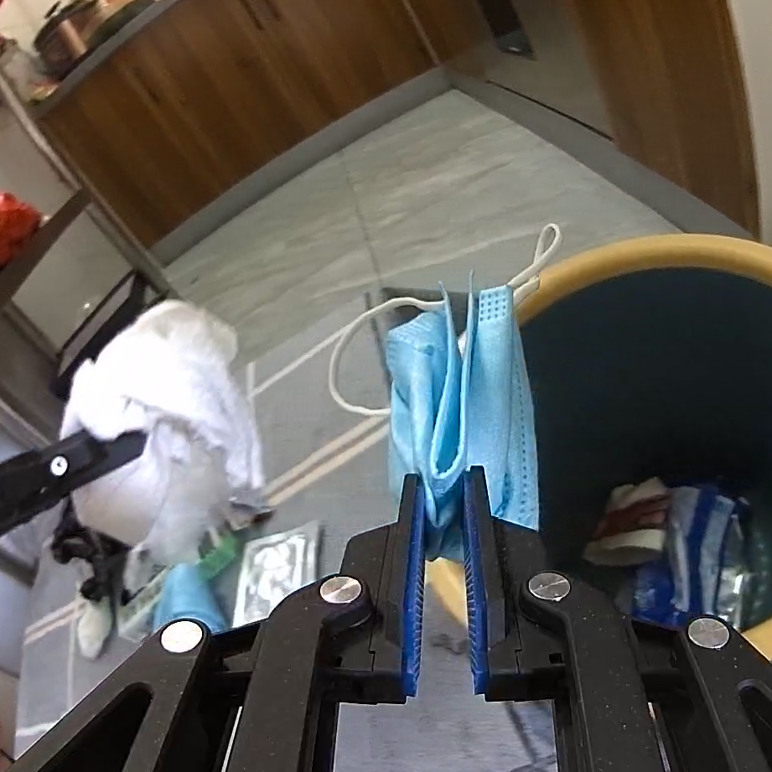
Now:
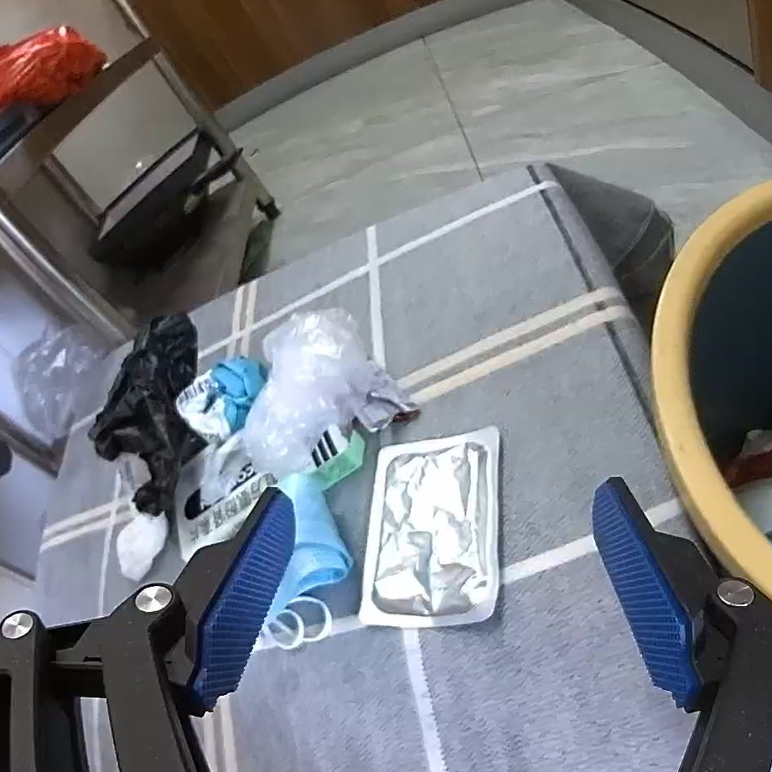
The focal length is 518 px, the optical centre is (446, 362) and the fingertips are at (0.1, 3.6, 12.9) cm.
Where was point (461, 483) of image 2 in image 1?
[290, 565]
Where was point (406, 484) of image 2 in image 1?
[259, 567]
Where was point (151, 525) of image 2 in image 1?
[97, 612]
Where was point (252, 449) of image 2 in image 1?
[157, 548]
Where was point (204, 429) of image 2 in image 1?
[124, 535]
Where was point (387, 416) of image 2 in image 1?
[248, 517]
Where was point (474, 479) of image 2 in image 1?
[299, 561]
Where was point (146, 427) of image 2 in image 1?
[85, 535]
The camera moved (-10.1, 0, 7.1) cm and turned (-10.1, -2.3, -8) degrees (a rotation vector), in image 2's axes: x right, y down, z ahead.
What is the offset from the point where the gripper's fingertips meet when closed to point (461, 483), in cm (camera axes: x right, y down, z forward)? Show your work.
Same point in image 1: (290, 565)
Lens distortion: too large to triangulate
Depth by eye: about 23.5 cm
Right of the camera = (x - centre x) * depth / focal length = (461 - 446) * 23.5 / 518 = 0.7 cm
Down from the camera = (y - centre y) * depth / focal length = (483 - 362) * 23.5 / 518 = 5.5 cm
Offset = (right, down, depth) - fingertips = (0.7, 5.5, 23.5) - (0.1, 3.6, 12.9) = (0.6, 1.9, 10.6) cm
Is that point where the fingertips would close? no
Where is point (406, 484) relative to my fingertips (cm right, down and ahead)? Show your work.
Same point in image 1: (259, 567)
Lens distortion: too large to triangulate
Depth by eye: about 24.6 cm
Right of the camera = (x - centre x) * depth / focal length = (406 - 446) * 24.6 / 518 = -1.9 cm
Down from the camera = (y - centre y) * depth / focal length = (484 - 362) * 24.6 / 518 = 5.8 cm
Offset = (right, down, depth) - fingertips = (-1.9, 5.8, 24.6) - (0.1, 3.6, 12.9) = (-2.0, 2.2, 11.7) cm
Is that point where the fingertips would close? no
